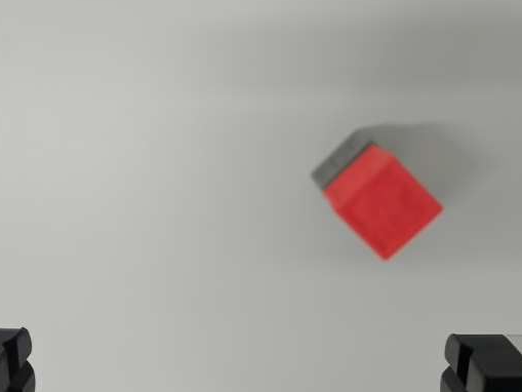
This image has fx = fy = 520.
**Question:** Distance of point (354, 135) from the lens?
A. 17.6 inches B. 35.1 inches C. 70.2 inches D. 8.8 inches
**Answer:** A. 17.6 inches

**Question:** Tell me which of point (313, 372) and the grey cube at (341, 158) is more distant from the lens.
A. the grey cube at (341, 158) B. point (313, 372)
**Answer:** B. point (313, 372)

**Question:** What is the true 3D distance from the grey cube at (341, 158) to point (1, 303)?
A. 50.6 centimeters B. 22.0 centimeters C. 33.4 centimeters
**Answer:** C. 33.4 centimeters

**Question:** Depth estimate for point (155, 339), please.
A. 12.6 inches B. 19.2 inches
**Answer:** B. 19.2 inches

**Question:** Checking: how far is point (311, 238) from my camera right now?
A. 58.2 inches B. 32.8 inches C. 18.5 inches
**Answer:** C. 18.5 inches

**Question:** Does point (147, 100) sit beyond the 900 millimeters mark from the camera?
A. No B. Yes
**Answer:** A. No

